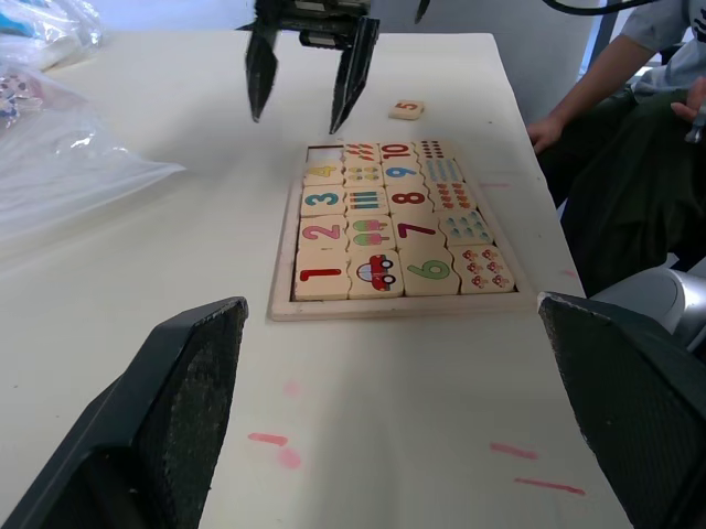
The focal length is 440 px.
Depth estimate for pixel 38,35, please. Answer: 552 mm.
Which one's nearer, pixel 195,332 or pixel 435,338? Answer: Pixel 195,332.
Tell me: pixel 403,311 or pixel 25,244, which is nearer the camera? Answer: Pixel 403,311.
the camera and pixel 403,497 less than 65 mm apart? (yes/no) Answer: No.
